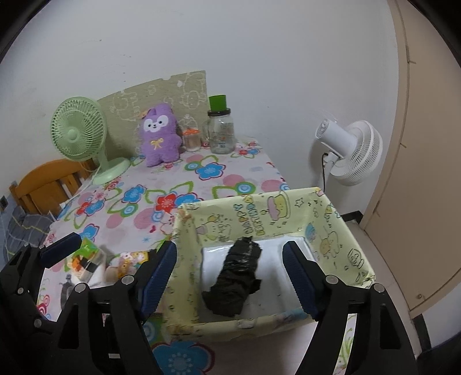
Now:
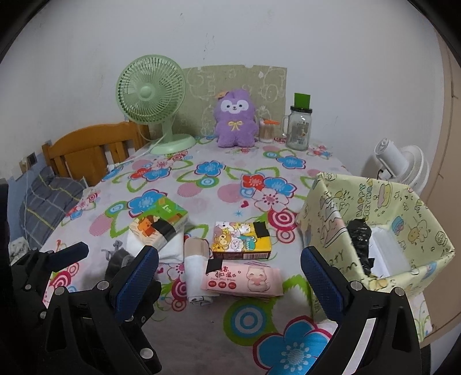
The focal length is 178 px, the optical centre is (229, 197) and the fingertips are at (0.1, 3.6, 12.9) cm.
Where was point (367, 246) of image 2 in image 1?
[251, 268]
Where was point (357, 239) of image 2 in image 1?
[235, 262]
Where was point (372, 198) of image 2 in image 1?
[260, 213]
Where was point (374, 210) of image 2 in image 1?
[269, 224]
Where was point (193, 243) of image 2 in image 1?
[109, 272]
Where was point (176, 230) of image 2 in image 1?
[96, 263]
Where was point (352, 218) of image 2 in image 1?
[240, 236]
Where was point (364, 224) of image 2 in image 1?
[249, 243]
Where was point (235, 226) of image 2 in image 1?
[134, 255]
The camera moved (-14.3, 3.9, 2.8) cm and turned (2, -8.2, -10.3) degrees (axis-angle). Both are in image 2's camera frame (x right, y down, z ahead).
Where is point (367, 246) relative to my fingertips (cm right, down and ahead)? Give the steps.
In image 1: (251, 268)
Lens distortion: too large to triangulate
Depth ≈ 17.7 cm
Right of the camera ≈ 18.5 cm
Down from the camera ≈ 6.5 cm
Offset = (right, down, depth) − fingertips = (18.5, 6.5, 17.7) − (0.1, 3.6, 12.9) = (18.4, 2.9, 4.8) cm
Between the fingers? no
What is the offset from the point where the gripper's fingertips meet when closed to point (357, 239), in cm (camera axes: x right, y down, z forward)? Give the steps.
In image 1: (235, 262)
Lens distortion: too large to triangulate
Depth ≈ 18.4 cm
Right of the camera ≈ 16.8 cm
Down from the camera ≈ 5.5 cm
Offset = (right, down, depth) − fingertips = (16.8, 5.5, 18.4) − (0.1, 3.6, 12.9) = (16.7, 1.9, 5.5) cm
Between the fingers? no
